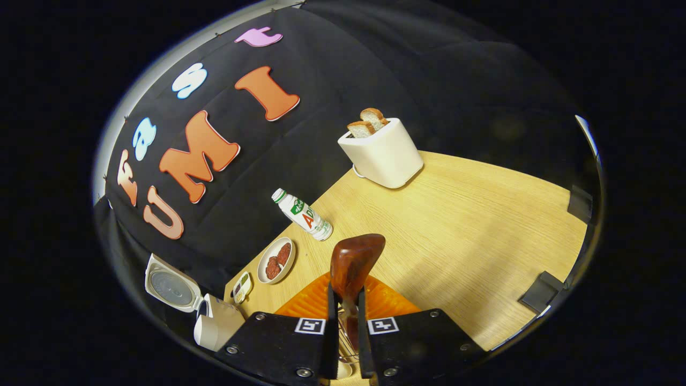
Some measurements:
(1) Along the viewing direction, how far away is the spot at pixel [204, 141]?
Solution: About 19.1 inches.
(2) The spot at pixel [442, 260] is how far from the camera?
Solution: About 8.3 inches.
(3) Given the spot at pixel [285, 182] and the spot at pixel [374, 121], return the one farther from the camera.
Solution: The spot at pixel [285, 182].
(4) Say the depth of the spot at pixel [434, 133].
Solution: About 27.9 inches.
(5) Between the spot at pixel [434, 133] and the spot at pixel [286, 101], what's the distance?
Solution: About 27.4 inches.
(6) please estimate depth for the spot at pixel [235, 137]
Solution: About 21.3 inches.
